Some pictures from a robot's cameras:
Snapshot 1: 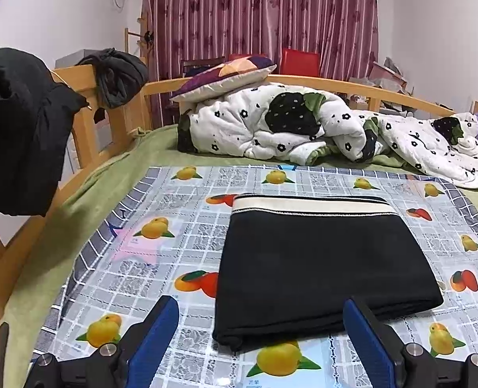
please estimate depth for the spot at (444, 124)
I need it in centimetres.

90.0

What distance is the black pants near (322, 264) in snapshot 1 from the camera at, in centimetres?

33.0

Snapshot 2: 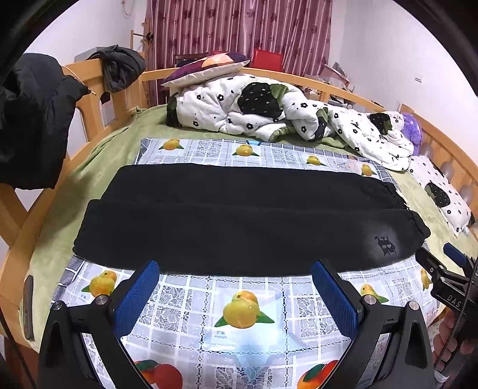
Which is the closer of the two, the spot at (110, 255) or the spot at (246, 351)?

spot at (246, 351)

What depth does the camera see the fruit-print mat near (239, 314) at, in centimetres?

24.2

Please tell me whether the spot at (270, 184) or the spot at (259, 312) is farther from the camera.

spot at (270, 184)

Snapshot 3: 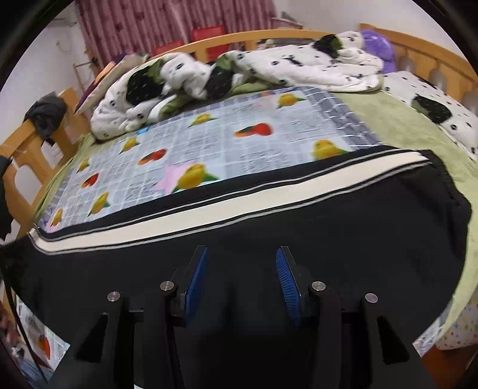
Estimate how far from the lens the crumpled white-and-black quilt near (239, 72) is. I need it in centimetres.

56.0

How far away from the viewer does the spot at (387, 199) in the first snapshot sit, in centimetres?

56.4

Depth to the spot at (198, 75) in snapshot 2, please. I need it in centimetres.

58.4

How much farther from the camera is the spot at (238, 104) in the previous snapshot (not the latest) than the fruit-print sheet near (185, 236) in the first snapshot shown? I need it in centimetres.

15.6

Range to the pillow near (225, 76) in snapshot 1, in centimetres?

76.2

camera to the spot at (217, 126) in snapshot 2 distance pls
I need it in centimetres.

67.6

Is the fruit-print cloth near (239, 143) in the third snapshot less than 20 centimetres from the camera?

Nope

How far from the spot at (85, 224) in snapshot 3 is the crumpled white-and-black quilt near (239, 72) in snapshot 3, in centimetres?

67.8

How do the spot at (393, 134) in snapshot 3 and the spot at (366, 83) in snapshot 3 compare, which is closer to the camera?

spot at (393, 134) in snapshot 3

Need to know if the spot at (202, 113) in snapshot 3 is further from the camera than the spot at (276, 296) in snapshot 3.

Yep

